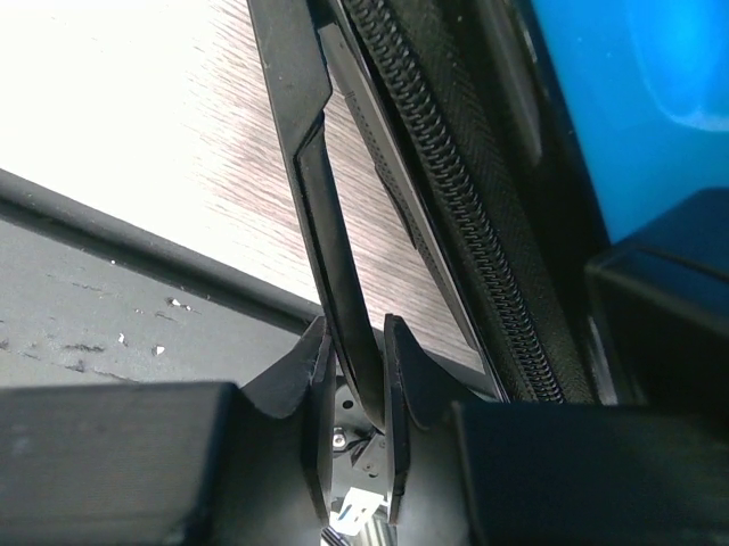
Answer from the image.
how far between the black carry handle seen at (330, 228) and the spot at (441, 32)
Answer:
5.0 centimeters
the depth at the black zipper seen at (444, 148)?
Answer:
8.8 centimeters
Determine the distance from the spot at (308, 183) to the black zipper seen at (444, 148).
Answer:
3.4 centimeters
closer to camera: the spot at (482, 284) or the spot at (16, 175)?
Answer:
the spot at (482, 284)
Where along the depth axis is the black carry handle seen at (330, 228), counting from the camera?
Answer:
11.0 centimeters
